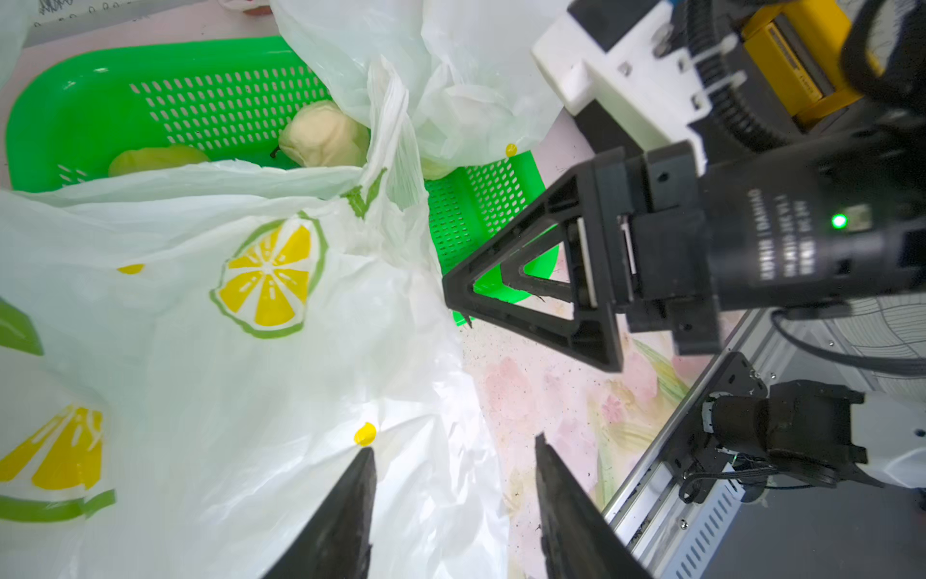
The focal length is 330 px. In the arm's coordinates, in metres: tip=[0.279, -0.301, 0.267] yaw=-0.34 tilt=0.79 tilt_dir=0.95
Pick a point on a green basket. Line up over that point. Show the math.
Green basket: at (74, 100)
Where the gripper would land: (390, 407)
Offset right in the picture ~ -0.241 m
Offset up in the picture ~ 0.204 m
Picture right, in the arm's axes = (cos(yaw), sin(yaw)) = (cos(-0.34), sin(-0.34)) = (0.943, -0.333)
Picture up, in the arm's axes = (-sin(yaw), cos(yaw)) = (0.333, 0.943)
Move = offset right * picture right + offset up * picture up = -0.241 * (0.943, -0.333) + 0.204 * (0.333, 0.943) = (-0.159, 0.273) m
Target = tip + move = (0.279, -0.301) + (-0.159, 0.273) = (0.120, -0.028) m
Distance to move = sqrt((-0.159)**2 + 0.273**2) = 0.316 m
Lined up to begin with (within 0.02 m)? 0.316 >= 0.02, so no
